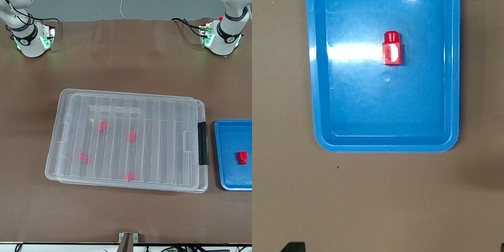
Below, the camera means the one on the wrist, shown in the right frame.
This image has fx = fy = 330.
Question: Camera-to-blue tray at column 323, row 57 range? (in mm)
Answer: 620

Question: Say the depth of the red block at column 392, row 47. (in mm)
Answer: 577

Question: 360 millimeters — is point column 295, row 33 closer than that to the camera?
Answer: Nope

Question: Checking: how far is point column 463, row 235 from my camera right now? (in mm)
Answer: 638

